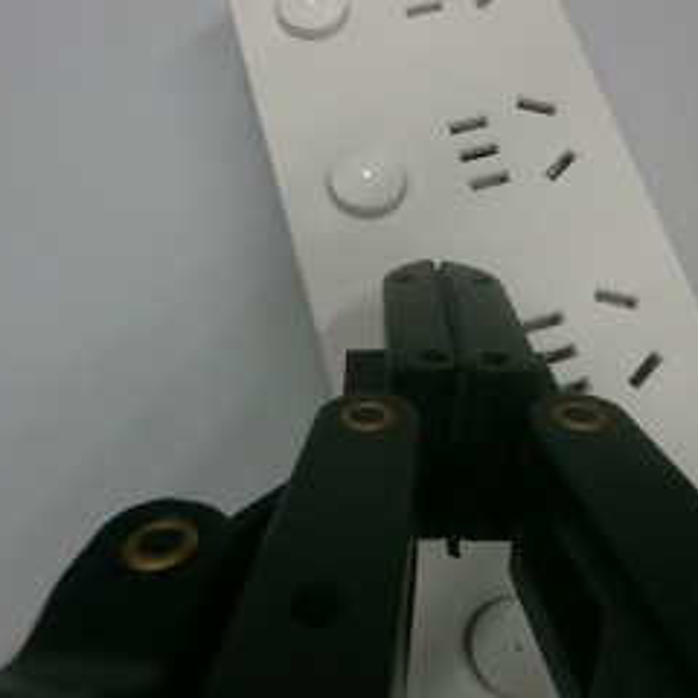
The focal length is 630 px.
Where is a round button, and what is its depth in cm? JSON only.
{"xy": [367, 175], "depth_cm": 12.2}
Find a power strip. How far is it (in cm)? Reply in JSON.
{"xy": [449, 152], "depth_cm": 12.5}
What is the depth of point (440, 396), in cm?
8.3
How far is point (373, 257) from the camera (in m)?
0.12
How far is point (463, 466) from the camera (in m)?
0.09
